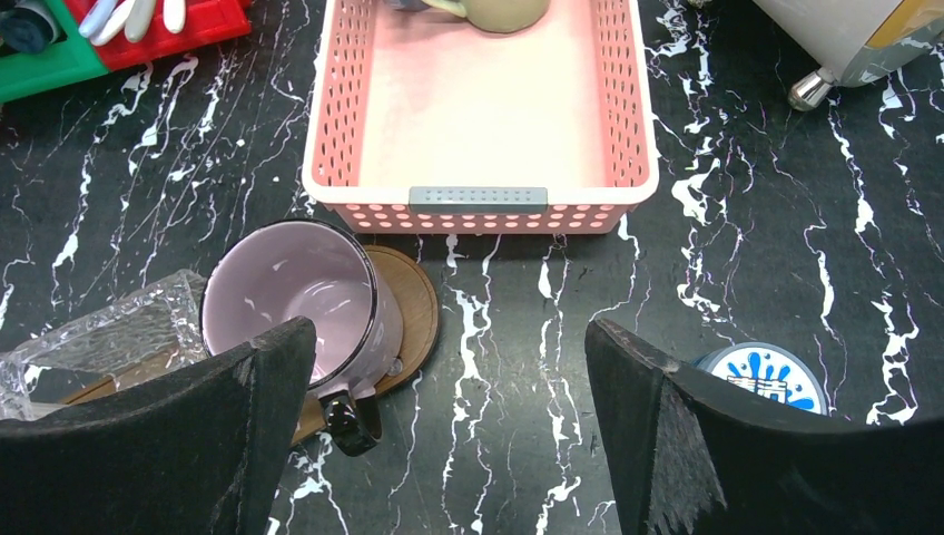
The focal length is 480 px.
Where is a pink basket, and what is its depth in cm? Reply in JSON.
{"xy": [480, 133], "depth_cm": 38.5}
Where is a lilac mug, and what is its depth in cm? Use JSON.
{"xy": [296, 270], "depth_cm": 28.3}
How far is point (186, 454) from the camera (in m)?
0.082
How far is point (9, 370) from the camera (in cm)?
23.4
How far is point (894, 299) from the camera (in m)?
0.334
